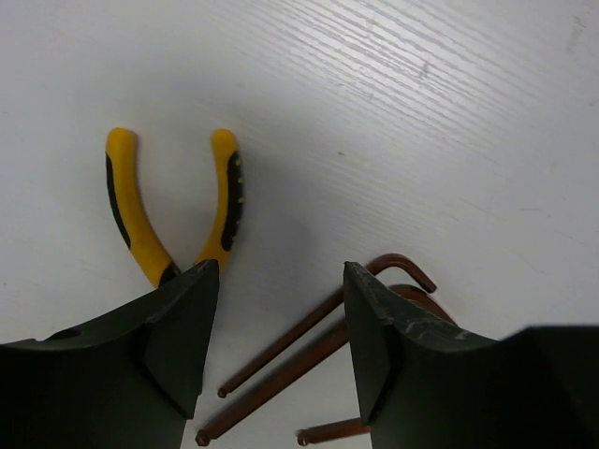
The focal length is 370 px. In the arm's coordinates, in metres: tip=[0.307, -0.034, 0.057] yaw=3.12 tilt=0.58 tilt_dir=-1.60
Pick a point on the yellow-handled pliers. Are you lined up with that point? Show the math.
Yellow-handled pliers: at (146, 248)
Where the gripper would land: (282, 232)
Gap right in the image: about -0.071 m
Gap up in the image: about -0.008 m
Image right, in the arm's axes = (cos(yaw), sin(yaw)) = (cos(3.12), sin(3.12)) = (-1.000, 0.022)
Image up, in the arm's axes = (-sin(yaw), cos(yaw)) = (-0.022, -1.000)
Move = gap right * image right + gap up * image up = -0.071 * (-1.000, 0.022) + (-0.008) * (-0.022, -1.000) = (0.071, 0.006) m
Target = tip + move = (0.307, -0.034) + (0.071, 0.006) = (0.378, -0.028) m
Length of the move = sqrt(0.071^2 + 0.006^2) = 0.071 m
Lined up (within 0.02 m)? 0.071 >= 0.02, so no
